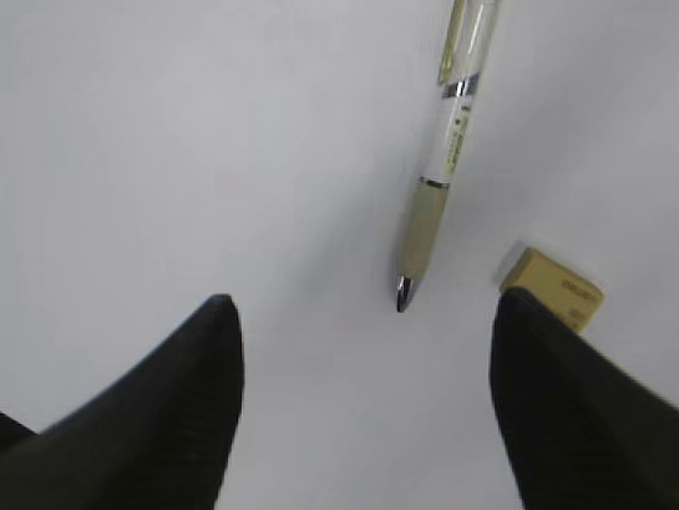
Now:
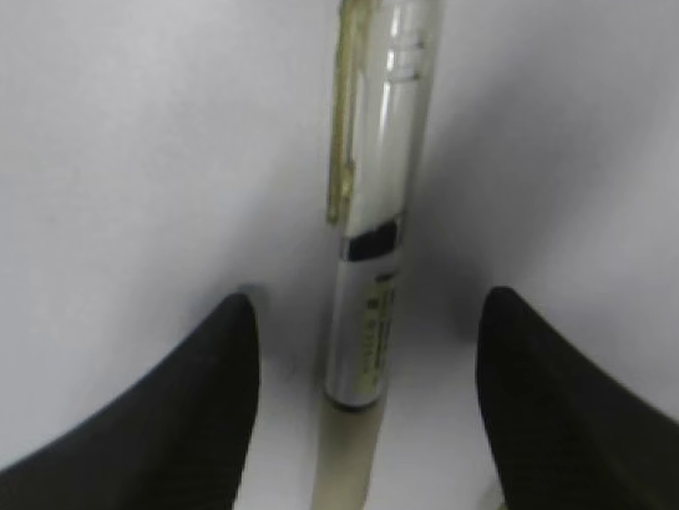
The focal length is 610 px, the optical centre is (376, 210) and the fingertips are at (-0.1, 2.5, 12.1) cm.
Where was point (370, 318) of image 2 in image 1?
[455, 130]
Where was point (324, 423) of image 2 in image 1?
[418, 194]
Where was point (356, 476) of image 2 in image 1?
[430, 229]
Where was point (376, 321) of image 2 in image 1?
[458, 133]
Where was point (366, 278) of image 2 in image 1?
[456, 107]
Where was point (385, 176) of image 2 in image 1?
[473, 52]
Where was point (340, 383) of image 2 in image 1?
[432, 169]
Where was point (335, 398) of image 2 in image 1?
[428, 178]
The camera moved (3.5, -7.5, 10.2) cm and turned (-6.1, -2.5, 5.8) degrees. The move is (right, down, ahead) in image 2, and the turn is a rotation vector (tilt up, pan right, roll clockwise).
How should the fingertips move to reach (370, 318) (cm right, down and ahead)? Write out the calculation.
In image 1: (455, 130)
Lens distortion: small
Without the rotation = (455, 130) rotated by (6.1, 2.5, -5.8) degrees = (472, 53)
Disparity in y = 53 − 318 = -265 px
Pixels from centre = 53 − 210 = -157 px
Depth = (focal length × move down − pixels from centre × move ahead) / disparity = (610 × (-7.5) − (-157) × 10.2) / (-265) = (-4575 − (-1601.4)) / (-265) = -2973.6 / (-265) = 11.2 cm
Right of the camera = (x − centre x) × depth / focal length = (370 − 376) × 11.2 / 610 = -0.1 cm
Down from the camera = (y − centre y) × depth / focal length = (318 − 210) × 11.2 / 610 = 2.0 cm
Offset = (right, down, depth) − fingertips = (-0.1, 2.0, 11.2) − (-0.1, 2.5, 12.1) = (0.0, -0.5, -0.9) cm
Between the fingers? yes
